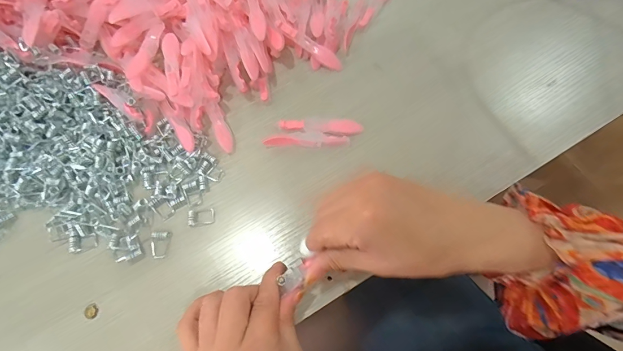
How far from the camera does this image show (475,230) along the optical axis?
0.230 m

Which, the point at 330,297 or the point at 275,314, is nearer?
the point at 275,314

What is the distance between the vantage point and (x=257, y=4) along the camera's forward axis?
34.9 centimetres

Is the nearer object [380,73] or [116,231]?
[116,231]

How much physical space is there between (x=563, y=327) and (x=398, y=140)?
190 millimetres

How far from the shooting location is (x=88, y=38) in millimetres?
365

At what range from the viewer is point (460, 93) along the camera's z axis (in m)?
0.338

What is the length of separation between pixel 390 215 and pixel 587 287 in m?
0.140

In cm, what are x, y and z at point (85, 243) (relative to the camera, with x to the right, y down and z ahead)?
(-20.0, 6.0, 30.9)

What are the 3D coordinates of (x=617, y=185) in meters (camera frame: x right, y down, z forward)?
(0.891, 0.029, 1.023)

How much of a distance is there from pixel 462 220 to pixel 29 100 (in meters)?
0.401

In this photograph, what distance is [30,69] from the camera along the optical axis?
0.341 m

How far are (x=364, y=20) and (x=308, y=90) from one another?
99 millimetres

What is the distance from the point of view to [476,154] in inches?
12.66

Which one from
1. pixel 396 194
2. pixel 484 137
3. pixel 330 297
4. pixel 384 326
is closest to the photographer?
pixel 396 194

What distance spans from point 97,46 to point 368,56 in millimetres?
287

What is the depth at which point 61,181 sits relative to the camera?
0.322 m

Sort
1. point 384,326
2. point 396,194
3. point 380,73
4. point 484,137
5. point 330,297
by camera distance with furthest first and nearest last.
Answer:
point 384,326 > point 380,73 > point 484,137 > point 330,297 > point 396,194

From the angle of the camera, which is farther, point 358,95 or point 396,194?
point 358,95

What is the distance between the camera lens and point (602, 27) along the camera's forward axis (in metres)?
0.361

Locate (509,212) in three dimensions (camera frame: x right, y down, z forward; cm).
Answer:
(14.1, 2.6, 25.0)

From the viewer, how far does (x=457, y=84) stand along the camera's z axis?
342mm

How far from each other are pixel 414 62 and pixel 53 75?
360mm
